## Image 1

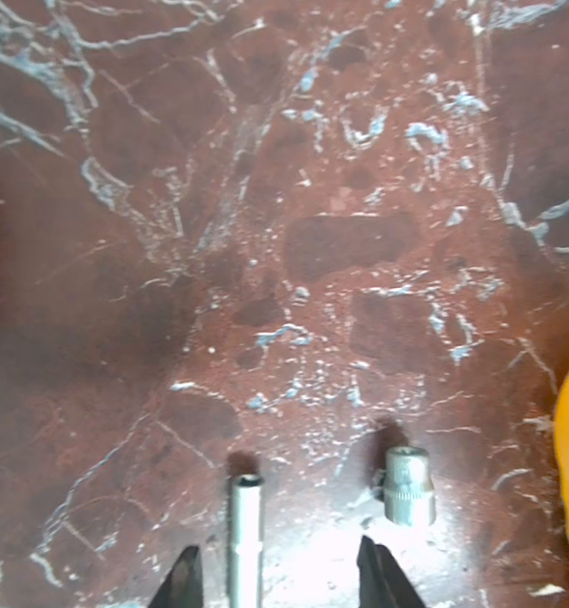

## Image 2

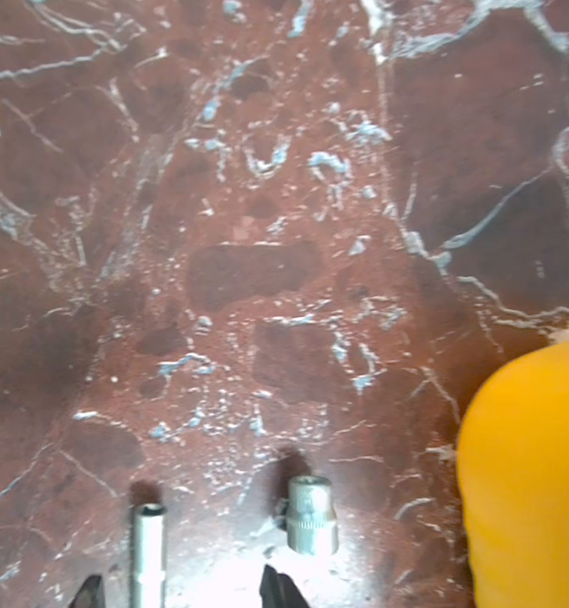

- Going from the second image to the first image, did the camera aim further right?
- no
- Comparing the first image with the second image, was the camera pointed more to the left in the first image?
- yes
